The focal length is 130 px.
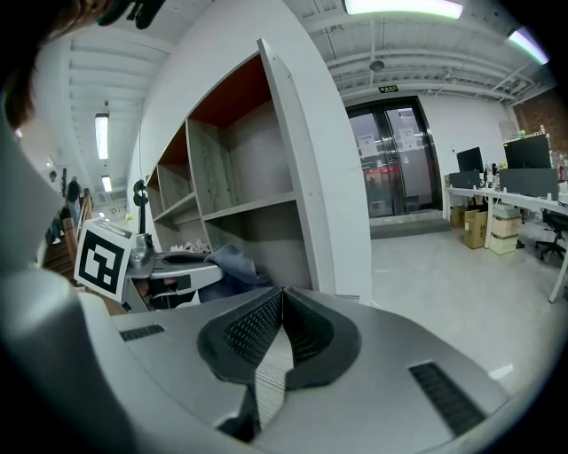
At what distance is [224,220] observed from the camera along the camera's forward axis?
0.35 meters

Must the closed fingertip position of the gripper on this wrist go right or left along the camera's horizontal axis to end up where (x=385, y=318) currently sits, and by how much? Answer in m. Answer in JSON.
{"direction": "right", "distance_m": 0.061}

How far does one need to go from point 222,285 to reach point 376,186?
294.6cm

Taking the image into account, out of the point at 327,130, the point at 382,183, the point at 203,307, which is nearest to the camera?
the point at 203,307

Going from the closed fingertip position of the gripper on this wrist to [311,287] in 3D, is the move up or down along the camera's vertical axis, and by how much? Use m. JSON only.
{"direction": "down", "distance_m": 0.132}

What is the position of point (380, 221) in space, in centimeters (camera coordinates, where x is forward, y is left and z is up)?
(229.3, -185.7, 3.7)

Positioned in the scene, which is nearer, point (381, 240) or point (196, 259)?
point (196, 259)

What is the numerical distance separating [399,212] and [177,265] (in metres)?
3.16

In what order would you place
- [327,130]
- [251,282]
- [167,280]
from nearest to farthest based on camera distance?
[167,280] → [251,282] → [327,130]

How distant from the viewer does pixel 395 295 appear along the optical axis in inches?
37.88

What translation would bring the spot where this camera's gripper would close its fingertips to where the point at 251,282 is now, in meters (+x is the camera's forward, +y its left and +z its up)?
(0.074, 0.041, -0.033)

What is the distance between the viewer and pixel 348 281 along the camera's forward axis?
11.93 inches

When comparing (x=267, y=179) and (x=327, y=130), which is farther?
(x=267, y=179)

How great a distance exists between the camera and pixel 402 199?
210.0 cm

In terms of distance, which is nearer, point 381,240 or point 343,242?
point 343,242

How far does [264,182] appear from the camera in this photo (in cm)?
34.2

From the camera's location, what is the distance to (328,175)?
268 millimetres

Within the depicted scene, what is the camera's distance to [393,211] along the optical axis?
7.312 ft

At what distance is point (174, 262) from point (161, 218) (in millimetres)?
589

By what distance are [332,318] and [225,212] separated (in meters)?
0.24

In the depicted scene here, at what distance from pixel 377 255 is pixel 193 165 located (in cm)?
214.0

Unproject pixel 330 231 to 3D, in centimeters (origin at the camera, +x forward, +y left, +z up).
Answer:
(29.7, -10.4, -2.0)

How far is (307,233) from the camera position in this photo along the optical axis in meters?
0.18

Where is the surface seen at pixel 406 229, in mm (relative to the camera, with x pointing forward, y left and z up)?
(1933, -2184, -110)

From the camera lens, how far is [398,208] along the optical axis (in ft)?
7.14

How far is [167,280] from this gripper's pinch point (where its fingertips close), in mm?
131

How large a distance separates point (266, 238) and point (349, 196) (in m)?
0.24
